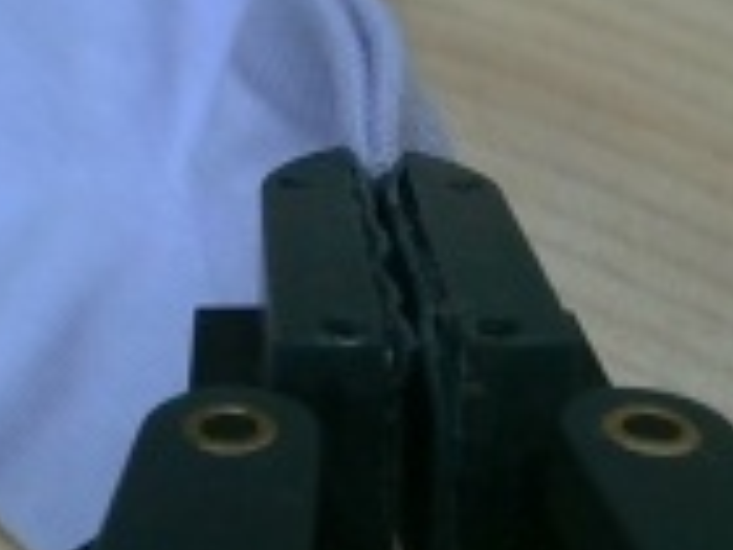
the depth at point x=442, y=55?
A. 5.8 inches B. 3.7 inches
A

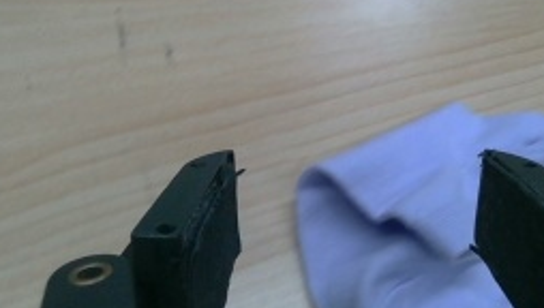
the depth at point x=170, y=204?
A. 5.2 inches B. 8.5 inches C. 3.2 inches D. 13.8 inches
C

